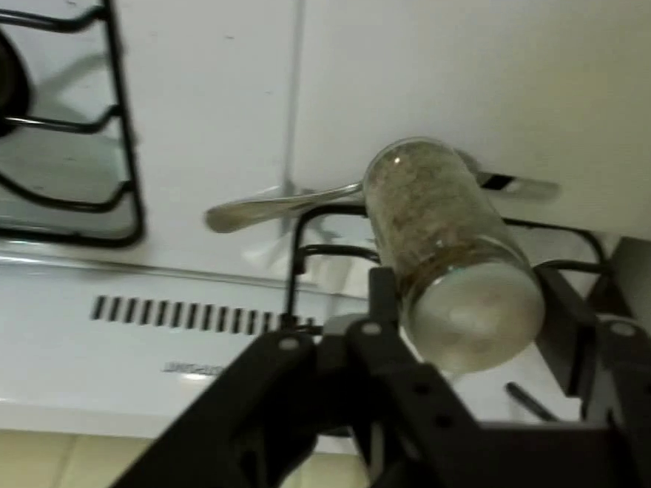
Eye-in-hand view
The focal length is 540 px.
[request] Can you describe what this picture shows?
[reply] A black gripper is at a clear jar with a pale lid and dry-looking contents, above a white stove with black grates and a metal utensil lying on it.
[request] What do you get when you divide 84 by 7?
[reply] Dividing 84 by 7 gives 12.
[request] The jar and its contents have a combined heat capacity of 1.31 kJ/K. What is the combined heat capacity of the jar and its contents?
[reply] 1.31 kJ/K
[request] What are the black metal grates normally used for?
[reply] Supporting pots over burners
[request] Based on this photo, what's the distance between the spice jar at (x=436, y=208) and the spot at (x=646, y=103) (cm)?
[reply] 21.8 cm
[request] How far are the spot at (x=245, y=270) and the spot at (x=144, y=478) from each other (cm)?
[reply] 34.9 cm
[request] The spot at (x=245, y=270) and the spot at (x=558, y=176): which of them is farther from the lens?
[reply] the spot at (x=245, y=270)
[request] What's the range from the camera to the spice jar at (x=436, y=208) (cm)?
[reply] 17.6 cm
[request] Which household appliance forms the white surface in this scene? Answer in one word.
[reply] Stove
